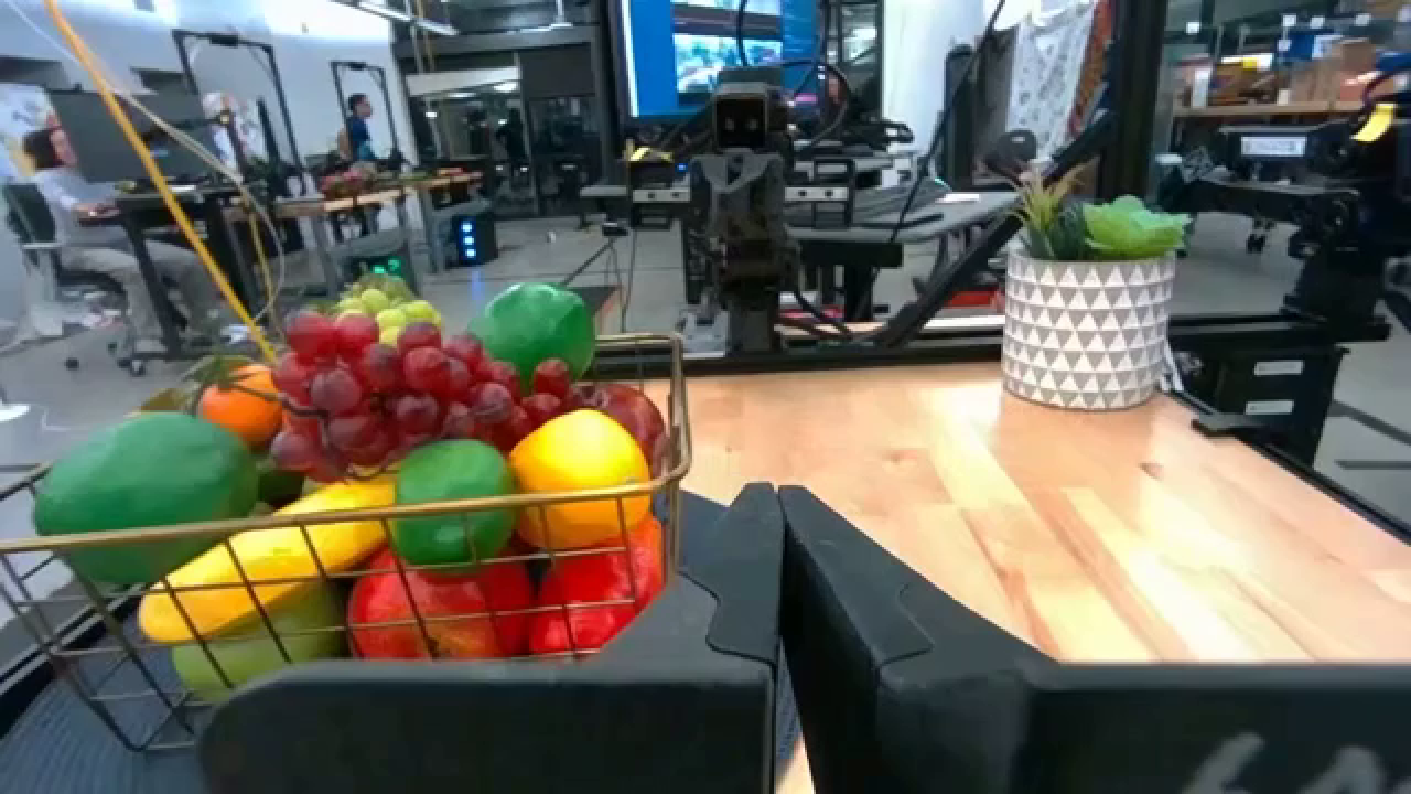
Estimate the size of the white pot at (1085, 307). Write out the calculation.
Physical span ~ 12.2 cm
Opposite edges: (1085, 409), (1089, 263)
Apparent span = sqrt((1089 - 1085)**2 + (409 - 263)**2) = 146 px
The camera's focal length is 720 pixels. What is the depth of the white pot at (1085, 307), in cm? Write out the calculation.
Distance = focal length * physical span / apparent span = 720 * 12.2 / 146 = 60.2 cm
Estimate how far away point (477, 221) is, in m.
5.661
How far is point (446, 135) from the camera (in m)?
5.453
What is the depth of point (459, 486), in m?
0.268
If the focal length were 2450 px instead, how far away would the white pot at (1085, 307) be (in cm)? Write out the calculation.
Distance = focal length * physical span / apparent span = 2450 * 12.2 / 146 = 204.7 cm
